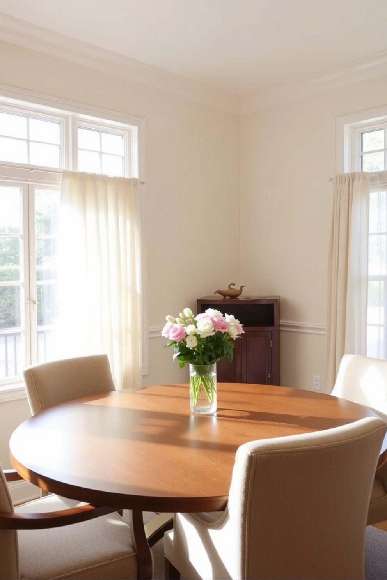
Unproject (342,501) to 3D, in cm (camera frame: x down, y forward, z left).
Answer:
(58, 133, -41)

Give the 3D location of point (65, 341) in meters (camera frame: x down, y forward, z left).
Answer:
(0.35, 3.32, 0.88)

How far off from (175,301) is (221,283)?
1.88ft

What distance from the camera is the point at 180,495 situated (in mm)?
1400

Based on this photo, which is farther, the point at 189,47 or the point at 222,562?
the point at 189,47

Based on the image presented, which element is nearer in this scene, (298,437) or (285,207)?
(298,437)

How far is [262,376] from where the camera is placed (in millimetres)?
3982

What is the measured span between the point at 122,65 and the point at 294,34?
126cm

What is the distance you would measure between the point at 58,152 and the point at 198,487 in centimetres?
273

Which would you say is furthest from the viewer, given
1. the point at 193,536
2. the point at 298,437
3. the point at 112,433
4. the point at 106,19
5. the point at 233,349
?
the point at 233,349

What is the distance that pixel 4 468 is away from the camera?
3.15 metres

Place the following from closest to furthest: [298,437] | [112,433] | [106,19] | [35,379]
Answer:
[298,437] → [112,433] → [35,379] → [106,19]

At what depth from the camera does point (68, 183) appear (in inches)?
130

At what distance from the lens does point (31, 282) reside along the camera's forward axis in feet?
10.7

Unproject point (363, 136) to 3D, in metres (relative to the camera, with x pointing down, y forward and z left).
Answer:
(-1.23, 3.85, -1.36)

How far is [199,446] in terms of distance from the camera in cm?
175

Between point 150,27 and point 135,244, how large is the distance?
1479 millimetres

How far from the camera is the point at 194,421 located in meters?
2.04

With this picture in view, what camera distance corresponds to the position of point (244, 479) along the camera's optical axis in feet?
3.92

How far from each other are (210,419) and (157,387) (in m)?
0.61

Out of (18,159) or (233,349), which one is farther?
(233,349)

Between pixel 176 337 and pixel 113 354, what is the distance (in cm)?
161

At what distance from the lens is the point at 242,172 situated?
15.0 ft
